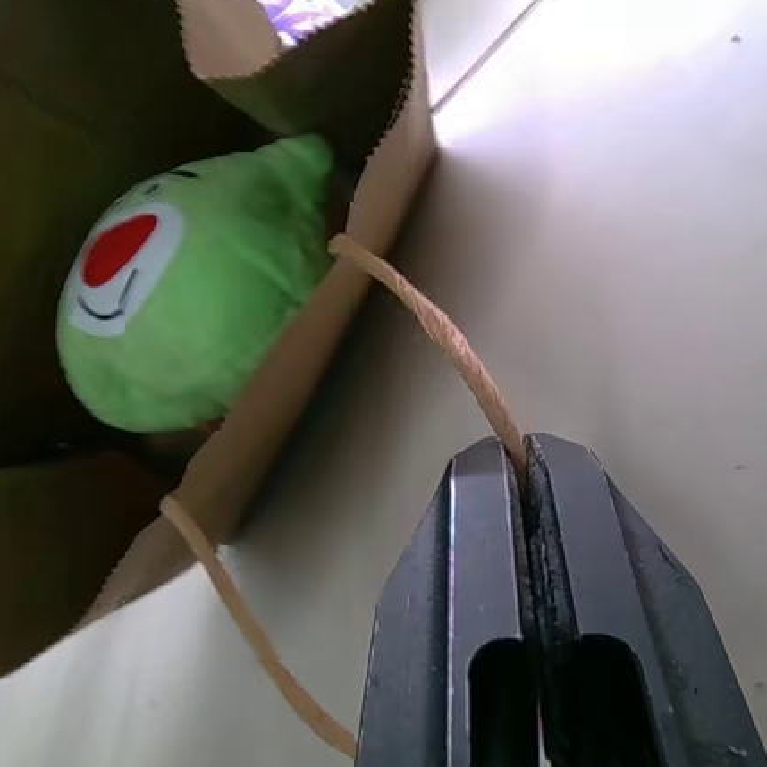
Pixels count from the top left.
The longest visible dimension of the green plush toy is 9.8 cm.
